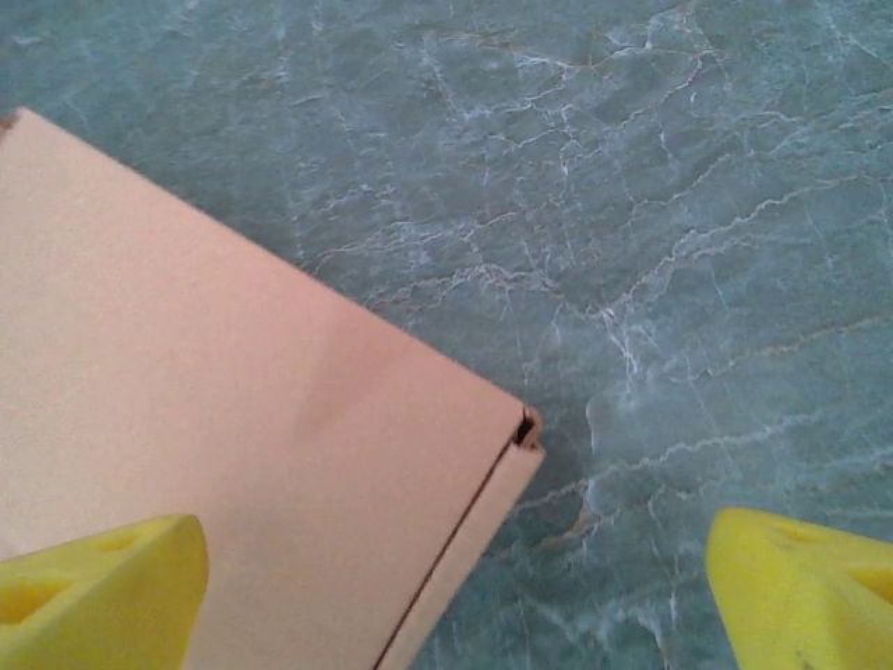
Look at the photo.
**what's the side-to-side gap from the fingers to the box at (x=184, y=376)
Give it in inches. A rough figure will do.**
2 inches left.

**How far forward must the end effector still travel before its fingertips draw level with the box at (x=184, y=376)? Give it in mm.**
Around 27 millimetres.

